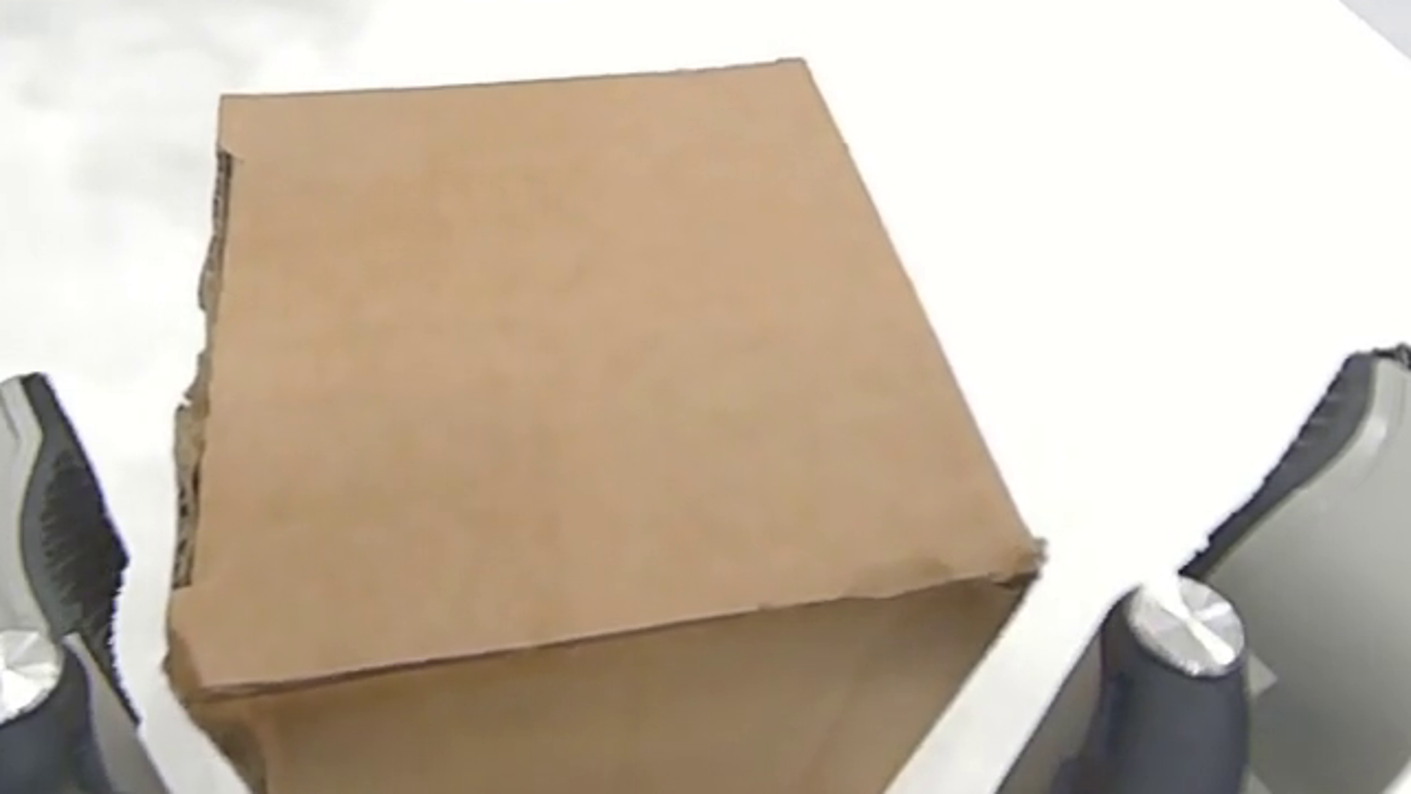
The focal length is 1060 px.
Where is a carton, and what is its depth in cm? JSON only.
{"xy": [561, 361], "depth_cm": 10.9}
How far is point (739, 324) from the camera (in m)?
0.113
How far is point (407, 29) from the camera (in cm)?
28.8
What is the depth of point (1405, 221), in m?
0.245
